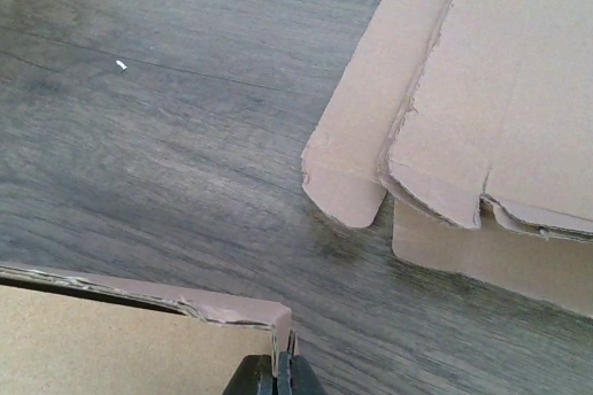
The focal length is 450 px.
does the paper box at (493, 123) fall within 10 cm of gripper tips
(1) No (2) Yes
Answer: 1
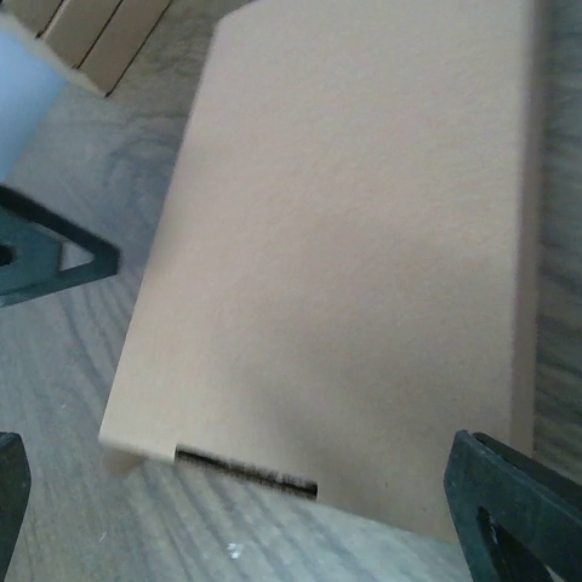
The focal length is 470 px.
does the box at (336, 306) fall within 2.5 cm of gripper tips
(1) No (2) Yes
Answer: 1
